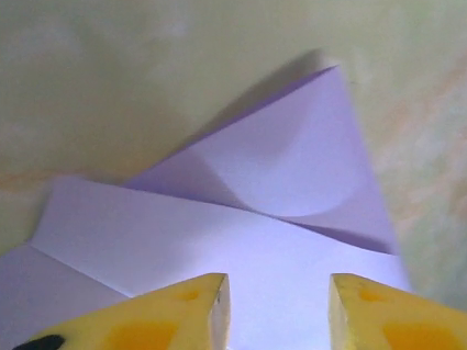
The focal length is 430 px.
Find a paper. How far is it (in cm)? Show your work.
Location: (291, 160)
Opposite edges: (261, 213), (294, 84)
Span in the image = sqrt((294 - 261)^2 + (213 - 84)^2) = 133 px
Actual span: about 3.6 cm
Distance from the camera = focal length * actual span / span in the image = 430 * 3.6 / 133 = 11.6 cm
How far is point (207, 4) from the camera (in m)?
0.10
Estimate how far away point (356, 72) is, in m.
0.13
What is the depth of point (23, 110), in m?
0.08
